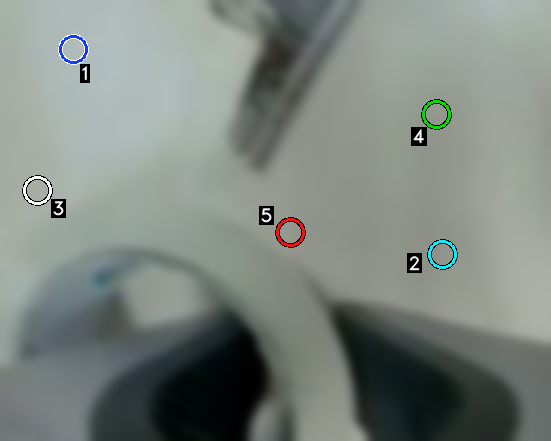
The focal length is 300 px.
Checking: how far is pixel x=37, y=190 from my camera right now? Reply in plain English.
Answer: Estimated at 132 mm.
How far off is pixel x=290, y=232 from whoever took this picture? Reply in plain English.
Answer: Its depth is about 126 mm.
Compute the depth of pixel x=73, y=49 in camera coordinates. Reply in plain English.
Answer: Maybe 141 mm.
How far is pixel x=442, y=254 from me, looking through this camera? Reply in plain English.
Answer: Around 124 mm.
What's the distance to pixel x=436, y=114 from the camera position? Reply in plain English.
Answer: That's 129 mm.
